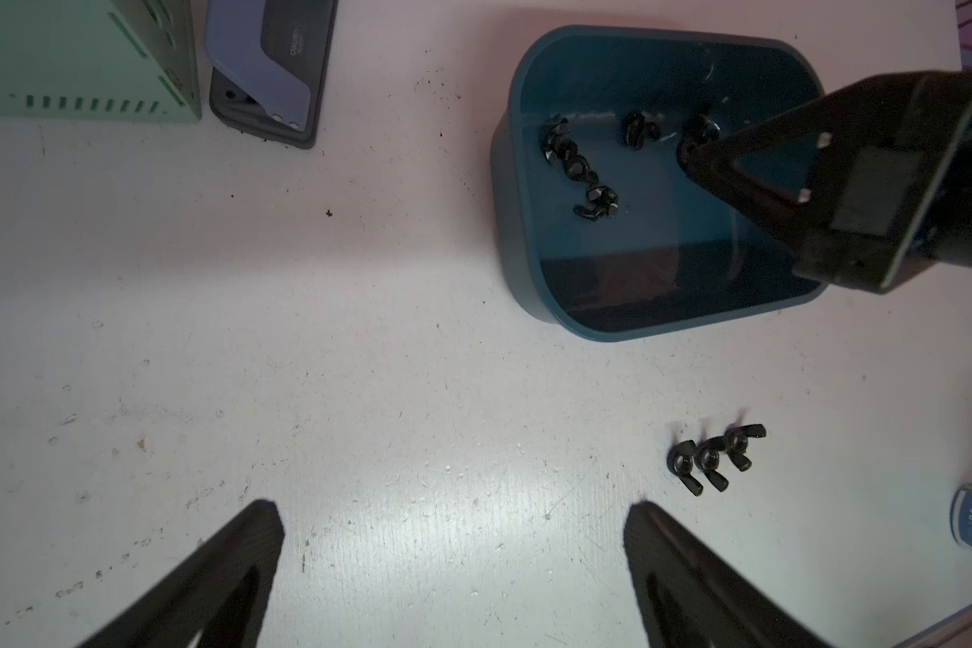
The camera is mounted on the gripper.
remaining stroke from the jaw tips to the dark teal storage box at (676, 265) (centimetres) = 21.8
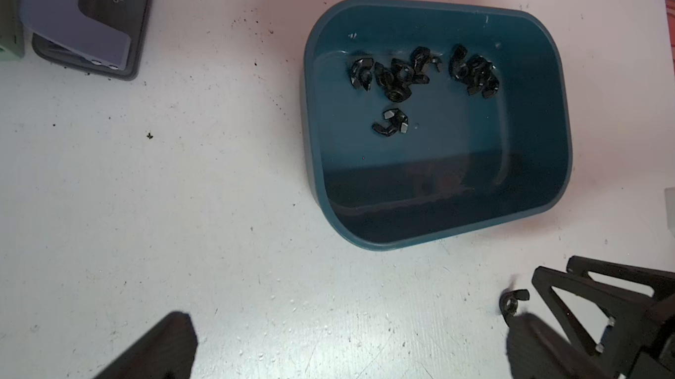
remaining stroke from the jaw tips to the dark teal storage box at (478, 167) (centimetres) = 23.3
